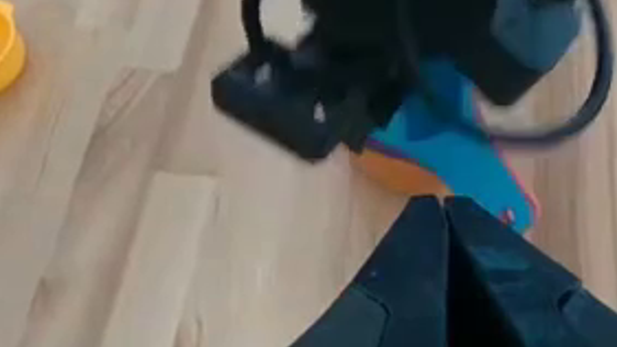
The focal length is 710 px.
What's the depth to the spot at pixel 1,280? Answer in meters. Answer: 0.461 m
What's the depth to the spot at pixel 396,255? Answer in meters. Answer: 0.083 m
What's the depth to the spot at pixel 75,249? Answer in meters. Answer: 0.463 m
What's the depth to the spot at pixel 194,227? Answer in meters. Answer: 0.460 m
What's the depth to the spot at pixel 58,71? Answer in meters. Answer: 0.529 m
What's the depth to the spot at pixel 383,269? Answer in meters. Answer: 0.079 m
Depth estimate for the spot at pixel 139,25, please. Answer in meters. Answer: 0.540 m
